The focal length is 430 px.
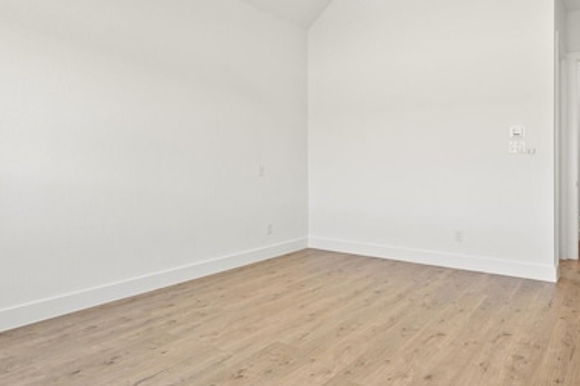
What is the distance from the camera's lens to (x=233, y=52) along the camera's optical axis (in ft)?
16.0

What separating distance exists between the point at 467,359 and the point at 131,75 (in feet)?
11.5

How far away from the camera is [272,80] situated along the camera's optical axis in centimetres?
534

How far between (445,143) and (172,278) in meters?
3.14

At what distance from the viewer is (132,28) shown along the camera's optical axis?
13.1ft

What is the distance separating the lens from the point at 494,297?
141 inches

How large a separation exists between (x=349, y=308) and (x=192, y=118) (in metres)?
2.44

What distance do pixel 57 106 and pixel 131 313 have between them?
1705 mm

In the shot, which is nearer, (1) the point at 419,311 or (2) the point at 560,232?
(1) the point at 419,311

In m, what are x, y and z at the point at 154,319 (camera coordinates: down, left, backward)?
(0.93, 0.98, -3.54)

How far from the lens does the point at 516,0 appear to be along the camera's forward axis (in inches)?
157

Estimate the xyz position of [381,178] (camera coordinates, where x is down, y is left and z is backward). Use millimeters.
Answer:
(-188, -1139, -5200)

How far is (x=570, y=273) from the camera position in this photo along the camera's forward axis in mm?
4188

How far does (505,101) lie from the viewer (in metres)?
4.14

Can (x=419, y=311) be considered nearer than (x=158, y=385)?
No

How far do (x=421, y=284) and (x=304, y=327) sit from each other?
4.79 ft

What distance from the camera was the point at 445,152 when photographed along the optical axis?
461 cm

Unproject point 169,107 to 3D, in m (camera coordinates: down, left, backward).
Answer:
(-0.84, 1.12, -4.33)

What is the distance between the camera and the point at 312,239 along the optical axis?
19.4ft

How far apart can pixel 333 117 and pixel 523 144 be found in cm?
242

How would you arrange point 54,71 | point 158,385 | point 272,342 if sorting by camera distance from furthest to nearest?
point 54,71 > point 272,342 > point 158,385

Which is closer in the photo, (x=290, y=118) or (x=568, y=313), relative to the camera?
(x=568, y=313)

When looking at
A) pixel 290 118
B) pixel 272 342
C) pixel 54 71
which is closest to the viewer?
pixel 272 342
